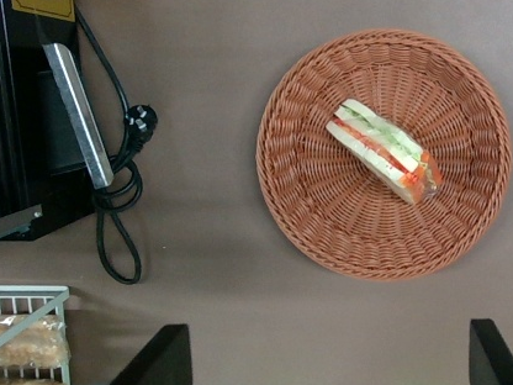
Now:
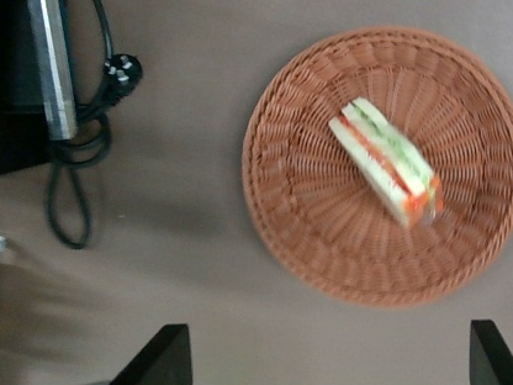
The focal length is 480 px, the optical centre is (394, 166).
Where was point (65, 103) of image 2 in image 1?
[100, 155]
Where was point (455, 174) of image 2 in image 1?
[447, 149]
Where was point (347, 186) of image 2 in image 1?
[354, 180]
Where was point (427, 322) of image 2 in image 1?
[452, 287]
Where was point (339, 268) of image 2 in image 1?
[362, 253]
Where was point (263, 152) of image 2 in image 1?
[274, 164]
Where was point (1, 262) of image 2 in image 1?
[69, 308]
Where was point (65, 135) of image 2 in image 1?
[105, 182]
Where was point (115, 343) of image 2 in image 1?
hidden
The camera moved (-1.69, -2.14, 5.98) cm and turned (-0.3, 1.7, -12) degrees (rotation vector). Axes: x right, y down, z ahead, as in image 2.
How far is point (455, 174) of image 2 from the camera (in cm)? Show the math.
Same point in image 1: (447, 149)
Lens distortion: small
Corrected for the turn = (447, 149) rotated by (0.3, -1.7, 12) degrees = (435, 156)
Disparity in x = 435 − 455 = -20 px
Pixels from centre = 435 − 394 = 41 px
Depth = (focal length × move right − pixels from centre × move ahead) / disparity = (480 × (-1.69) − 41 × 5.98) / (-20) = (-811.2 − 245.18) / (-20) = -1056.38 / (-20) = 52.8 cm
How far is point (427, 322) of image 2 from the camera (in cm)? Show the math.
Same point in image 1: (452, 287)
Lens distortion: small
Corrected for the turn = (452, 287) rotated by (0.3, -1.7, 12) degrees = (412, 292)
Disparity in y = 292 − 322 = -30 px
Pixels from centre = 292 − 166 = 126 px
Depth = (focal length × move down − pixels from centre × move ahead) / disparity = (480 × (-2.14) − 126 × 5.98) / (-30) = (-1027.2 − 753.48) / (-30) = -1780.68 / (-30) = 59.4 cm
